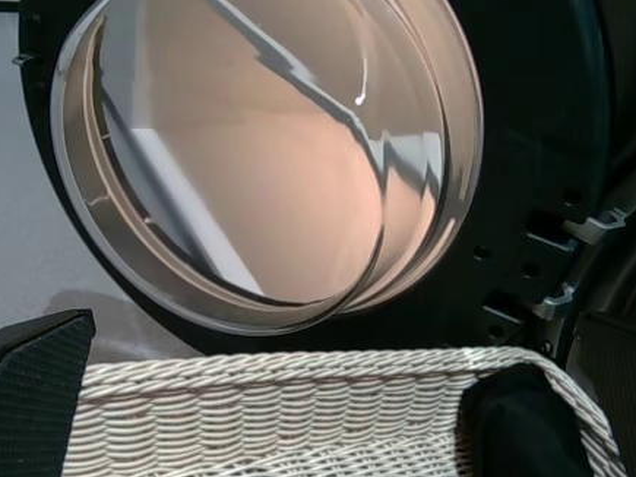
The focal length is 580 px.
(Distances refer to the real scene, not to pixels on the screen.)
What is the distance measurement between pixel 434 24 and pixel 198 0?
0.136m

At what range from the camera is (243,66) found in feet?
1.152

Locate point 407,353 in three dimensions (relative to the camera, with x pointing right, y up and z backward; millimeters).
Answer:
(56, -73, -365)

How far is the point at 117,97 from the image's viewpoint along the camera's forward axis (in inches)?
15.29

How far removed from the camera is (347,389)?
34.1 centimetres

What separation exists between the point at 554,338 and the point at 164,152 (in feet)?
0.976

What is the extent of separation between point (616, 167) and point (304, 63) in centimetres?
19.5

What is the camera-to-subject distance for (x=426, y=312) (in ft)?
1.381

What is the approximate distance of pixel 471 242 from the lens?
1.254ft

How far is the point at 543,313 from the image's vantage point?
15.47 inches

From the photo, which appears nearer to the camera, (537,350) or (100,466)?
(100,466)

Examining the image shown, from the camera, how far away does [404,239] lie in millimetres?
363

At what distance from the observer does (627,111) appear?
0.348m

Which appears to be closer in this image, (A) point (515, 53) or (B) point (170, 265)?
(A) point (515, 53)

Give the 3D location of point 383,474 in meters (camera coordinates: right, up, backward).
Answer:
(0.041, -0.145, -0.349)

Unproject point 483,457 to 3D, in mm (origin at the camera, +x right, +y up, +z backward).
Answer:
(104, -138, -362)

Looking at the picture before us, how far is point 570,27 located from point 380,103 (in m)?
0.101

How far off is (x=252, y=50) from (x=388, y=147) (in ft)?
0.322

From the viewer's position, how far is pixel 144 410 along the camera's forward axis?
0.287m

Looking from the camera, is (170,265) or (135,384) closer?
(135,384)

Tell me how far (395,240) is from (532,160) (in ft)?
0.296
